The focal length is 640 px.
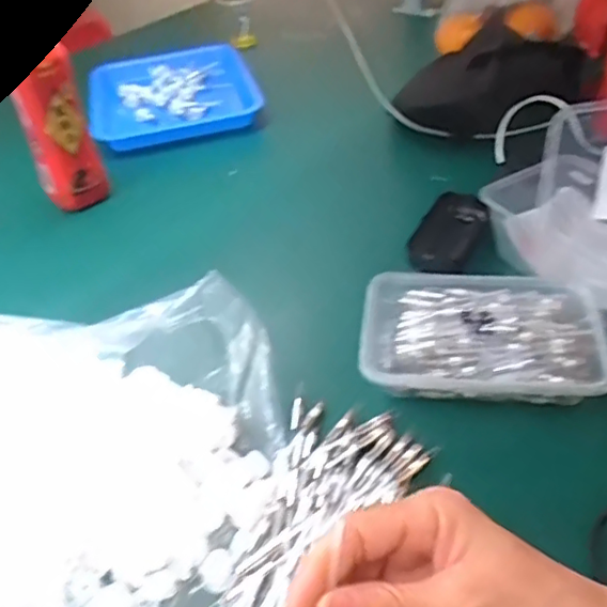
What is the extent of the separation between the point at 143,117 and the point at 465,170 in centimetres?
46.6

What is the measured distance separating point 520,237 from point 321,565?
0.406 m

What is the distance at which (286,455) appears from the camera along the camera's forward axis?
43.1cm

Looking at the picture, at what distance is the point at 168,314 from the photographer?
1.535ft

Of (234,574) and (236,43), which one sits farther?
(236,43)

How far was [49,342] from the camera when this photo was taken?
484 millimetres

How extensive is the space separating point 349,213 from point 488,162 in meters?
0.168

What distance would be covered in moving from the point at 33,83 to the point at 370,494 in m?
0.520

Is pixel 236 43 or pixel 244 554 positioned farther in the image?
pixel 236 43

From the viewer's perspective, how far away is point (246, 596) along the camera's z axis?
352mm

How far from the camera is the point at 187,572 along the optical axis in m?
0.370

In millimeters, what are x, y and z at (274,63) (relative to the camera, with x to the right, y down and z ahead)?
(-54, -438, 1162)

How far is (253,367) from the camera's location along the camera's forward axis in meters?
0.470

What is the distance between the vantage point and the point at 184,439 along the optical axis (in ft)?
1.439

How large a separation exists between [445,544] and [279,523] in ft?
0.499

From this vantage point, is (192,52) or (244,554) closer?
(244,554)

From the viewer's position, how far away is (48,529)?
0.399 metres

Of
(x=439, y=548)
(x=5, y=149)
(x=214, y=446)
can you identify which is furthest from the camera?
(x=5, y=149)

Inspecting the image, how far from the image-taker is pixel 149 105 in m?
0.945

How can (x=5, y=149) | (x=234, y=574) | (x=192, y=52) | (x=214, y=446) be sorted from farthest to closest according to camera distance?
(x=192, y=52) → (x=5, y=149) → (x=214, y=446) → (x=234, y=574)

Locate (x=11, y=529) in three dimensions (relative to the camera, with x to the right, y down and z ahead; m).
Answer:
(-0.184, 0.142, 0.401)

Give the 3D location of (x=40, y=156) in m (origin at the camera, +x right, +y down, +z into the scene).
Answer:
(-0.288, -0.161, 0.697)

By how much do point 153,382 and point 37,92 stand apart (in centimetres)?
36.0
